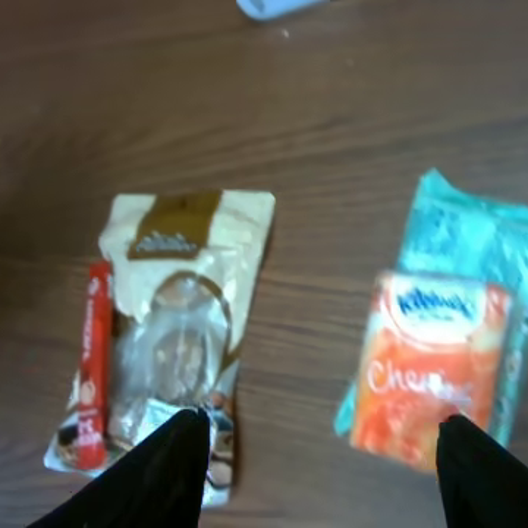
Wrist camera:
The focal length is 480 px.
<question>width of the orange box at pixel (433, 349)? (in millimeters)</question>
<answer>51 millimeters</answer>
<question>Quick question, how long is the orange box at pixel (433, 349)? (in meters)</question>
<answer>0.076 meters</answer>
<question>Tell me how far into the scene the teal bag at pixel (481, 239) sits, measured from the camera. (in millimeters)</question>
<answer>200 millimeters</answer>
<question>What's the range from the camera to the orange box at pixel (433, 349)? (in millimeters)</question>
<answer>182 millimeters</answer>
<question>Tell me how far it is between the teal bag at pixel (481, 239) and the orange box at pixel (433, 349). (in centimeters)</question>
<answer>5.3 centimeters</answer>
